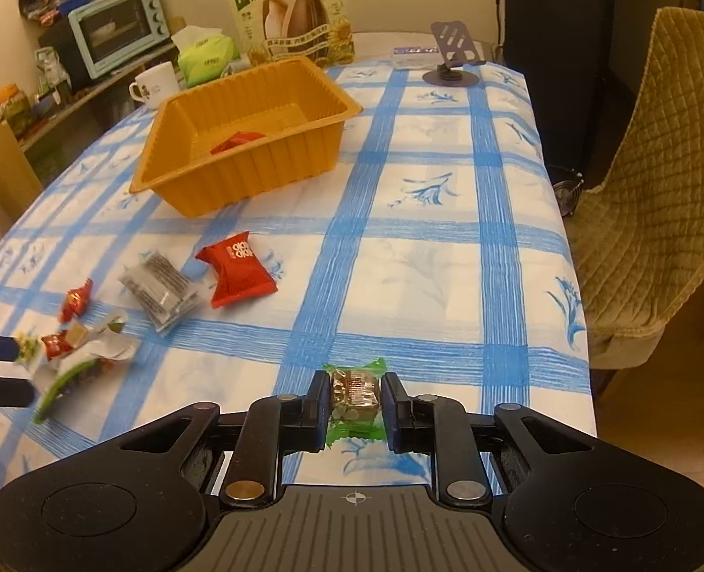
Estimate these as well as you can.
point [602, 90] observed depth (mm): 743
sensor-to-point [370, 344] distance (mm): 226
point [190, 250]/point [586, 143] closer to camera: point [190, 250]
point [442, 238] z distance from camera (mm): 277
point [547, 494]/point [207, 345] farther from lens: point [207, 345]
